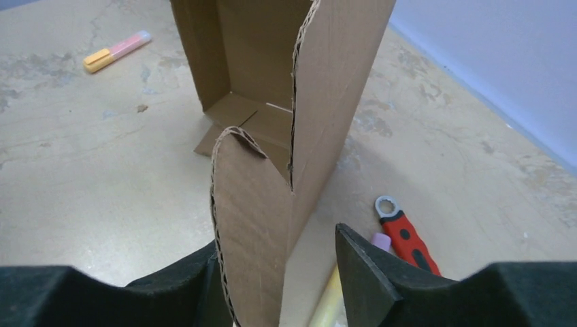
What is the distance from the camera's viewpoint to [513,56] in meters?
0.462

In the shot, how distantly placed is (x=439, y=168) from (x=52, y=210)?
0.519 metres

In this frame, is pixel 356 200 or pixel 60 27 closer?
pixel 356 200

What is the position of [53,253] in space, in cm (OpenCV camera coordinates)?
(-28.0, 9.9, 33.9)

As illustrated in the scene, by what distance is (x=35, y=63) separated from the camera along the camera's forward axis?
47.9 centimetres

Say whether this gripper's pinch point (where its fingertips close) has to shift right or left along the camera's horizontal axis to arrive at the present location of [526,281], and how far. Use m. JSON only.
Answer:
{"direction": "right", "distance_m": 0.028}

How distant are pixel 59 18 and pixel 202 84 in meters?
0.373

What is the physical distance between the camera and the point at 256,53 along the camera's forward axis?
0.381m

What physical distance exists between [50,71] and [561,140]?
82.6 centimetres

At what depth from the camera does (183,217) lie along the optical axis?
36.9cm

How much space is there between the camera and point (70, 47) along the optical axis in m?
0.502

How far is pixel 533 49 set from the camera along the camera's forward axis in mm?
437

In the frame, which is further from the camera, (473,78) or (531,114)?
(473,78)

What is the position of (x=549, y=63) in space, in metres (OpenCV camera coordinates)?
(0.376, -0.153, 0.429)

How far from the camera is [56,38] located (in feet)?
1.676

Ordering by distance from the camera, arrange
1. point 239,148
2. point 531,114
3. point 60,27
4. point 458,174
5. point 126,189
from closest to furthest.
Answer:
point 239,148 < point 126,189 < point 458,174 < point 531,114 < point 60,27

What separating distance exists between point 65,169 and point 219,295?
41.7cm

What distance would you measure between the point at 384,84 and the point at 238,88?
0.808 feet

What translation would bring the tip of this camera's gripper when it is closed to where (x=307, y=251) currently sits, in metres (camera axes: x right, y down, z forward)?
(0.018, 0.075, 0.210)

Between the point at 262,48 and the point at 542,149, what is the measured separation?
46.3 cm

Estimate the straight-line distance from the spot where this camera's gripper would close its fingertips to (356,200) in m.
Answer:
0.261

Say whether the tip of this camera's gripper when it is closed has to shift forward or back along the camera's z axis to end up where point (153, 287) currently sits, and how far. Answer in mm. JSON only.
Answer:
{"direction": "back", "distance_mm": 86}

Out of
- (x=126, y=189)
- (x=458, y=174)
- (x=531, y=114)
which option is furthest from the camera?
(x=531, y=114)

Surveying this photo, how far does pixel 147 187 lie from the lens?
38.6 centimetres

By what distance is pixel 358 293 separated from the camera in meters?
0.093

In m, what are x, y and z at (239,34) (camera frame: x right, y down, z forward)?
(-0.067, -0.163, 0.361)
